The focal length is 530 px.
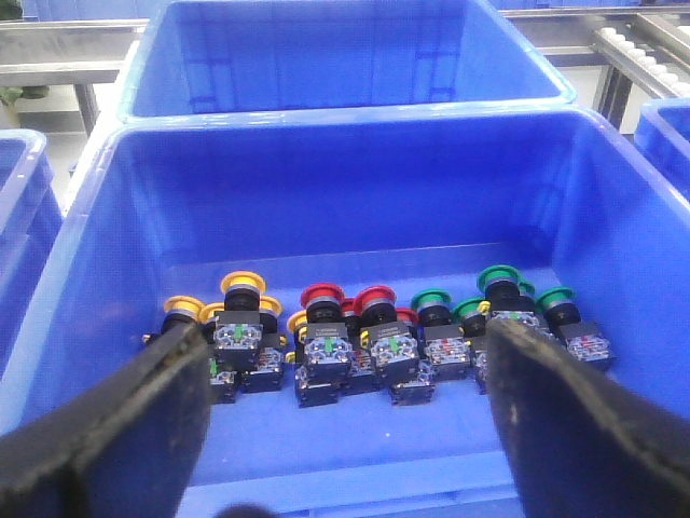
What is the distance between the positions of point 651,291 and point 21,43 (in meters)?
1.092

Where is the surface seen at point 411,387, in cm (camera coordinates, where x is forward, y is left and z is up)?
(41.9, -5.2, -12.1)

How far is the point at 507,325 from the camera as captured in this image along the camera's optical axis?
0.105 metres

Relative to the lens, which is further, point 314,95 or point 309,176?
point 314,95

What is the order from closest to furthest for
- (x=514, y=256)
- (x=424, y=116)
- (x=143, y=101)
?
(x=424, y=116)
(x=143, y=101)
(x=514, y=256)

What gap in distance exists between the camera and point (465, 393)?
17.35 inches

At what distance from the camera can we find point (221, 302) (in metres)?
0.460

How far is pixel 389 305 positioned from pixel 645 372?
203 millimetres

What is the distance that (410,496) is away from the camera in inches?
9.04

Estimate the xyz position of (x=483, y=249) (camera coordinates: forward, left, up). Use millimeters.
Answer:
(564, -147, -16)

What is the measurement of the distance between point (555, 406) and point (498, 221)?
485mm

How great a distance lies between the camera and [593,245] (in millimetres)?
472

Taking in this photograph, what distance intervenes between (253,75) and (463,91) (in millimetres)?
301

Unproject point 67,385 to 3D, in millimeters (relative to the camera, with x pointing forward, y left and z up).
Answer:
(304, 159, -86)

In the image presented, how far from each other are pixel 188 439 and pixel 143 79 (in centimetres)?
49.5

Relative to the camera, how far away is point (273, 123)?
45.1 centimetres

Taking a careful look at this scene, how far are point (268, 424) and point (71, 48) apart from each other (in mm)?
893

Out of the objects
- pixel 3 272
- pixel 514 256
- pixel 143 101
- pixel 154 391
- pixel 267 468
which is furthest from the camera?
pixel 514 256

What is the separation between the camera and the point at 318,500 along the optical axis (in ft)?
0.740

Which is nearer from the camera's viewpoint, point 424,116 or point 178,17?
point 424,116

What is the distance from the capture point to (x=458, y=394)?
44.0cm

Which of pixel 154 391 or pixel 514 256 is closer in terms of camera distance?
pixel 154 391

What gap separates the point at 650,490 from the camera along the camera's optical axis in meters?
0.065
